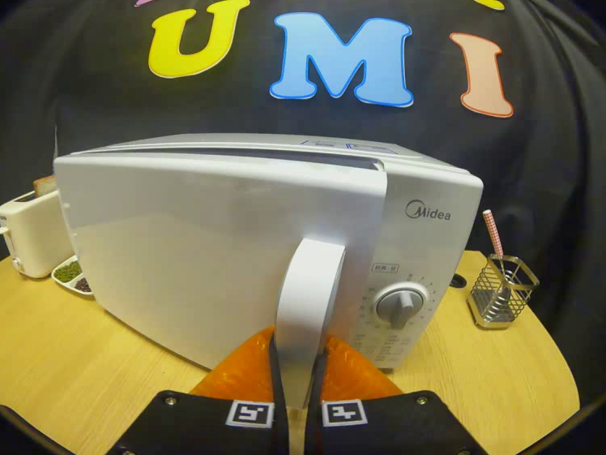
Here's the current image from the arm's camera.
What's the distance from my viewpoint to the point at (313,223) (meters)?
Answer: ~0.119 meters.
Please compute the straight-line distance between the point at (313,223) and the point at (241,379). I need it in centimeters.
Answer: ~8.3 centimeters.
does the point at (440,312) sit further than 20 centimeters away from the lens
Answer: Yes.
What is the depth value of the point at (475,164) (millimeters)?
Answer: ~535 millimeters.
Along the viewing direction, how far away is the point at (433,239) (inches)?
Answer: ~6.3 inches.
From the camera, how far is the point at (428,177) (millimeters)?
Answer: ~146 millimeters.
